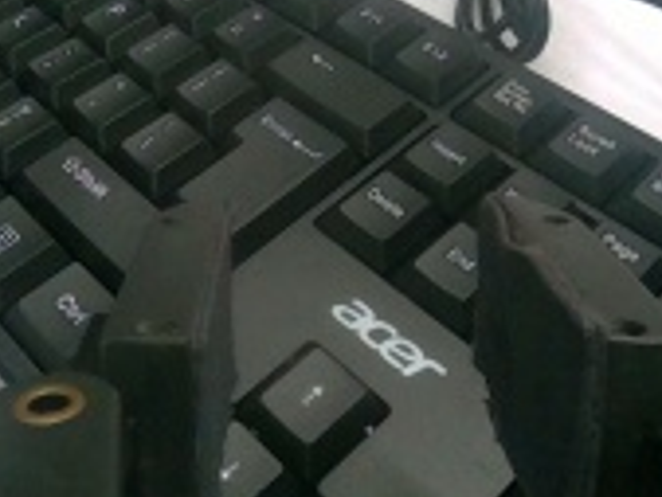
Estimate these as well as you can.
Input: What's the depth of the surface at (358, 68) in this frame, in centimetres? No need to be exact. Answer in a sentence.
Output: The surface at (358, 68) sits about 19 cm away.
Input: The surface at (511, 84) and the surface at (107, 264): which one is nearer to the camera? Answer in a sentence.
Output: That's the surface at (107, 264).
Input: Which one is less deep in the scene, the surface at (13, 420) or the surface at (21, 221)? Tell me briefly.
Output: The surface at (13, 420), I think.
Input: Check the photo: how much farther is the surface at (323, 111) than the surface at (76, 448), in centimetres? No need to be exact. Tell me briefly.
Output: by 12 cm
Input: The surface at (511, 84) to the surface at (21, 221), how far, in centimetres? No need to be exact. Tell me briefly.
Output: approx 11 cm
